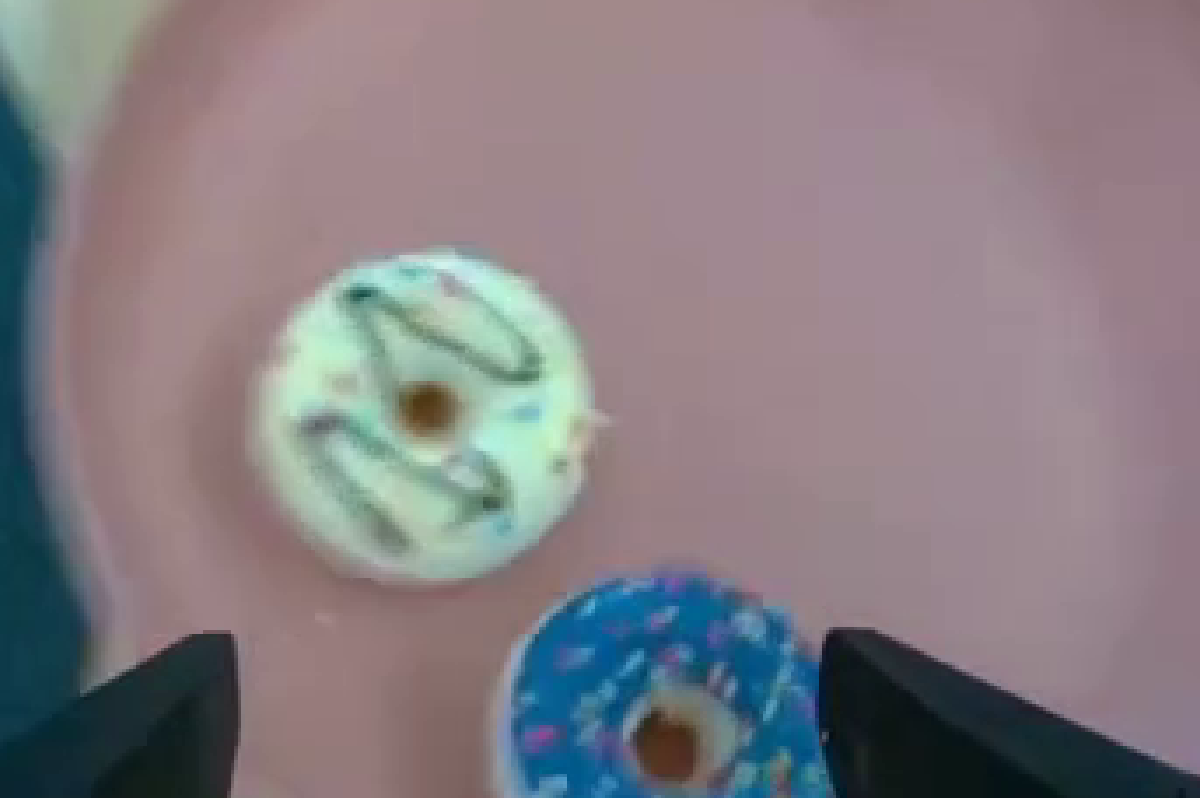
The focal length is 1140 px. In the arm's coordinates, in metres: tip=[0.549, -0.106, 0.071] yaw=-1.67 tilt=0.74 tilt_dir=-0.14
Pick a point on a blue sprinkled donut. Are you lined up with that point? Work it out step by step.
Blue sprinkled donut: pixel (666, 740)
Spot straight below the gripper: (507, 749)
Gap right in the image ≈ 0.020 m
Gap up in the image ≈ 0.002 m
Image right, in the arm's axes = (cos(yaw), sin(yaw)) = (cos(-1.67), sin(-1.67)) = (-0.099, -0.995)
Image up, in the arm's axes = (-sin(yaw), cos(yaw)) = (0.995, -0.099)
Move = gap right × image right + gap up × image up = 0.020 × (-0.099, -0.995) + 0.002 × (0.995, -0.099) = (0.000, -0.020) m
Target = tip + move = (0.549, -0.106) + (0.000, -0.020) = (0.549, -0.126) m
Length of the move = √(0.000² + (-0.020)²) = 0.02000 m
Lined up (within 0.02 m)? 0.02000 ≥ 0.02, so no
